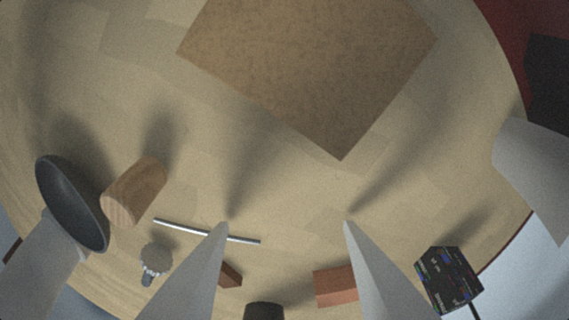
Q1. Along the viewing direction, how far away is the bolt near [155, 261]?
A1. 12.2 cm.

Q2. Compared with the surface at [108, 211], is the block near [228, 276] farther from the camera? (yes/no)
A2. Yes.

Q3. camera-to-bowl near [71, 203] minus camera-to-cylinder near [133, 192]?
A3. 3.8 cm.

